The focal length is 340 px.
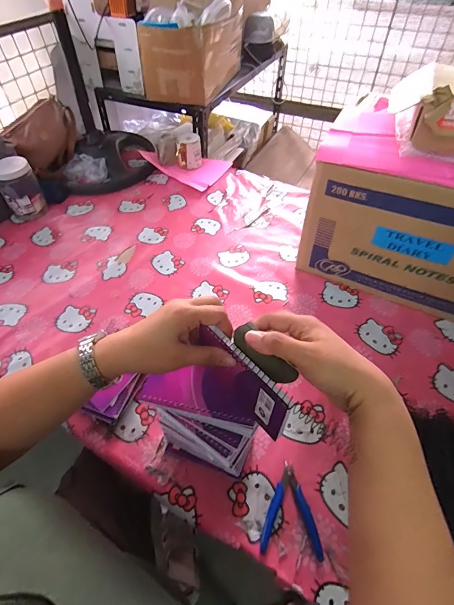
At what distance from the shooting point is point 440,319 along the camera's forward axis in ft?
2.435

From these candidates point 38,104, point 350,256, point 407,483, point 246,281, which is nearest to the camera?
point 407,483

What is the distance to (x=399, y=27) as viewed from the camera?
1351mm

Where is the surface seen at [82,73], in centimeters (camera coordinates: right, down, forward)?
(-52.5, -82.6, 114.6)

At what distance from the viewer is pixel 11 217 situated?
95.8 cm

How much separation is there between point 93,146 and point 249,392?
1.044 meters

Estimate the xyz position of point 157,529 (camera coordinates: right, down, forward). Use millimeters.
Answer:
(-215, 693, 1058)

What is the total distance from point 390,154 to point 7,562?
70.7 centimetres

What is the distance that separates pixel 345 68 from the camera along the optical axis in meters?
1.529

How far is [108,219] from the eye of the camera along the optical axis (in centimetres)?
96.6

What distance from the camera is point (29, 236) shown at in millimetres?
918

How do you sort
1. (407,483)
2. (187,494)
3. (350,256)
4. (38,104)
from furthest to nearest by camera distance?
(38,104)
(350,256)
(187,494)
(407,483)

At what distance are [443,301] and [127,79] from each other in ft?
3.853

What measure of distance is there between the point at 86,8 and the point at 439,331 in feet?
4.467

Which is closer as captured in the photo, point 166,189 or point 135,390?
point 135,390

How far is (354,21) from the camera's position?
1390 millimetres

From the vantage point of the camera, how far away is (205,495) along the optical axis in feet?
1.742

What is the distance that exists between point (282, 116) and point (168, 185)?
1060mm

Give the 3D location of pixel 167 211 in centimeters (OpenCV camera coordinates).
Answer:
(-18.1, -27.6, 99.3)

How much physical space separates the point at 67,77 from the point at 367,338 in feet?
4.095

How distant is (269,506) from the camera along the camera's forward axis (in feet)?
1.699

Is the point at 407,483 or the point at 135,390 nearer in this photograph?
the point at 407,483

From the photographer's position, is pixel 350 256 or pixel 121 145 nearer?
pixel 350 256
